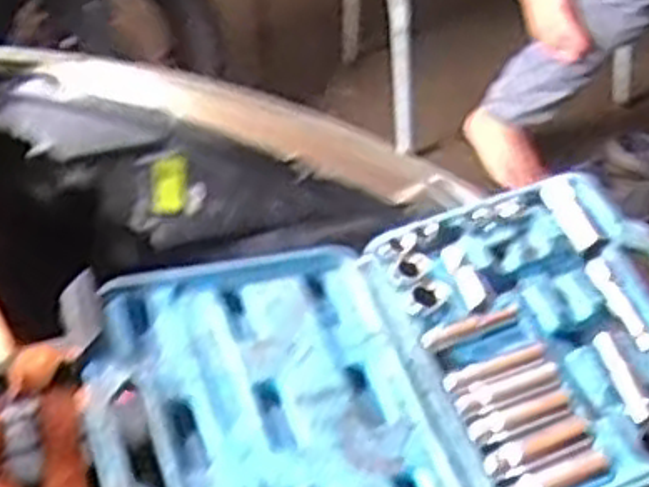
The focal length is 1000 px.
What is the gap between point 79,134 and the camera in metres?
0.79

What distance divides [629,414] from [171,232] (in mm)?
380

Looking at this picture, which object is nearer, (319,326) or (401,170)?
(319,326)

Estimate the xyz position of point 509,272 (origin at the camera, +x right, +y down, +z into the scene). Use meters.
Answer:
(0.128, 0.020, 0.683)

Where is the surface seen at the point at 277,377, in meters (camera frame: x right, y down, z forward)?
(-0.028, 0.083, 0.622)

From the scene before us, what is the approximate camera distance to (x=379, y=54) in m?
2.25

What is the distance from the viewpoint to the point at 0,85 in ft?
2.75

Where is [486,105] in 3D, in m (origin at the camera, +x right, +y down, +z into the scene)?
(0.324, -0.274, 2.003)

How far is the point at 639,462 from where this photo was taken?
0.57m

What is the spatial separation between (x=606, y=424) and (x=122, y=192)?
430mm

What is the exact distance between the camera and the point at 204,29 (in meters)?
2.06

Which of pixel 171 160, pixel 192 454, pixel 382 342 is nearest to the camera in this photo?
pixel 192 454

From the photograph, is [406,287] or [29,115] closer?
[406,287]

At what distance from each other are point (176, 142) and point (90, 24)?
1.22m

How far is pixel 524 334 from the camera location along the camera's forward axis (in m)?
0.65

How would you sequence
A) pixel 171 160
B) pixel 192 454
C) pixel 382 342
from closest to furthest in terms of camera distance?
pixel 192 454 < pixel 382 342 < pixel 171 160

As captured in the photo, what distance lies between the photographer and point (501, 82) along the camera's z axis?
1.97 m

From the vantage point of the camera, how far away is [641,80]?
224.9 cm

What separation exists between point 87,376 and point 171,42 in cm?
149.2

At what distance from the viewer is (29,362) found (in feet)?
2.03

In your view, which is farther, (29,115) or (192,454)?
(29,115)

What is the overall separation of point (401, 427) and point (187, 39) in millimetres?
1560

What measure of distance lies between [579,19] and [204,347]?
128.9 cm
